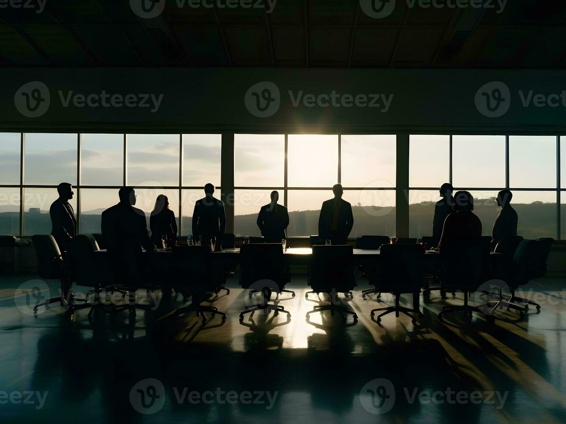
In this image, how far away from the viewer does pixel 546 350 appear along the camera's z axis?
3.56m

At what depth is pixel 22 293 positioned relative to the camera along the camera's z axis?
21.8 feet

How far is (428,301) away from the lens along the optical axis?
6056 mm

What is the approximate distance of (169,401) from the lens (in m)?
2.57

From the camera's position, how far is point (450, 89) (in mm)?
8874

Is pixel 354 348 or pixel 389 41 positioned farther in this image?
pixel 389 41

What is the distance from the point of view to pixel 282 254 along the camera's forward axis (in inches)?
176

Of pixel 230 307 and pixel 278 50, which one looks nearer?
pixel 230 307

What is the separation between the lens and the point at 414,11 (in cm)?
781

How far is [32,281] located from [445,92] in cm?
1051

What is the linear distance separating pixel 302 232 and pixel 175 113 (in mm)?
4329

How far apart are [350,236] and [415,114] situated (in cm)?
343

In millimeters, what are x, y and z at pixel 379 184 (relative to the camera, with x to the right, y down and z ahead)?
(2438, -701, 9205)

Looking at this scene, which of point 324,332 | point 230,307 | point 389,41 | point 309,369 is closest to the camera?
point 309,369

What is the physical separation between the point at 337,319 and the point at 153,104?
7.07 metres

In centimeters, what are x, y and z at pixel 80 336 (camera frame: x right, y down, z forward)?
(-222, 137, 411)

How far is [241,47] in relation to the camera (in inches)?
343

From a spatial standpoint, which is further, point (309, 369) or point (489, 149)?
point (489, 149)

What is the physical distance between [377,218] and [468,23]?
4.71 meters

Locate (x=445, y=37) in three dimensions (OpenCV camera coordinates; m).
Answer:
(3.64, -3.90, 8.14)

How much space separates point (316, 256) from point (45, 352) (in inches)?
115

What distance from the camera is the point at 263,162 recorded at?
9.28m

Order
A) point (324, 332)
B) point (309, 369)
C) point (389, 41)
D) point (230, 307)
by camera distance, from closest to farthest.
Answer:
point (309, 369) < point (324, 332) < point (230, 307) < point (389, 41)
